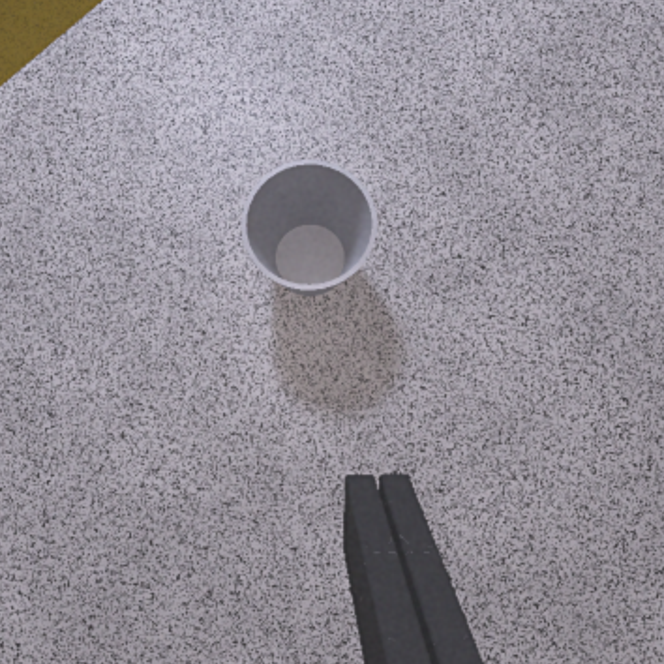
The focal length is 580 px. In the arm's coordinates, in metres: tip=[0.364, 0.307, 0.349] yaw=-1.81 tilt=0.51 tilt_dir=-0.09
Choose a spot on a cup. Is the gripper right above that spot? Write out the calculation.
Cup: pixel (308, 226)
Spot straight below the gripper: (332, 433)
Error right in the picture: about -0.012 m
Error up in the picture: about 0.147 m
Picture right, in the arm's axes = (cos(yaw), sin(yaw)) = (cos(-1.81), sin(-1.81)) = (-0.237, -0.972)
Picture up, in the arm's axes = (-sin(yaw), cos(yaw)) = (0.972, -0.237)
Move = error right * picture right + error up * picture up = -0.012 * (-0.237, -0.972) + 0.147 * (0.972, -0.237) = (0.146, -0.023) m
New position = tip + move = (0.364, 0.307) + (0.146, -0.023) = (0.510, 0.284) m
Length of the move = sqrt(0.146^2 + (-0.023)^2) = 0.148 m
Lined up (within 0.02 m)? 0.148 >= 0.02, so no
